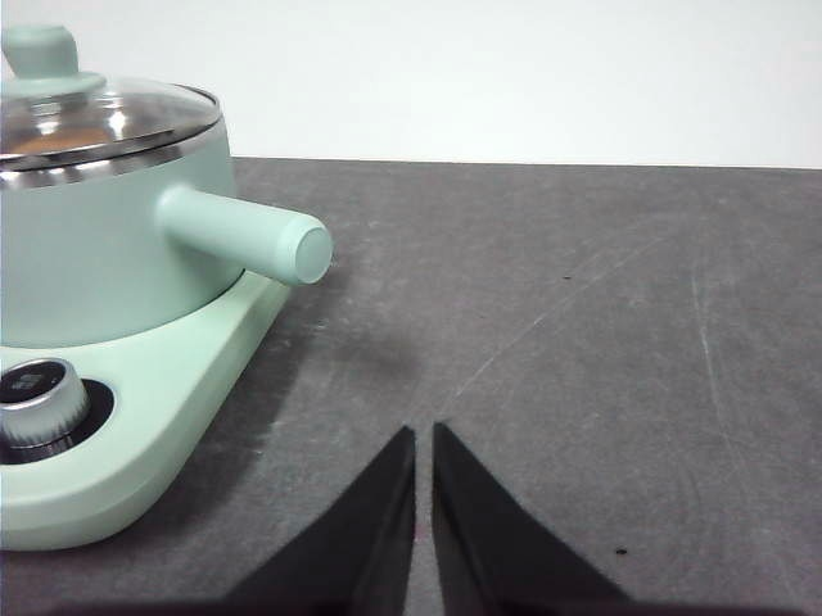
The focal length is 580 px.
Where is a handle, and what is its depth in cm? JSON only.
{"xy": [245, 238], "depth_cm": 25.0}
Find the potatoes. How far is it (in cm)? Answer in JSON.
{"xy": [72, 137], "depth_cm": 25.1}
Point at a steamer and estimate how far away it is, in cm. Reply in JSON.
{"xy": [103, 257], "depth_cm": 26.8}
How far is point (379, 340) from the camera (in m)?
0.388
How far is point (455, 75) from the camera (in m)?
0.666
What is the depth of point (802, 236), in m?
0.525
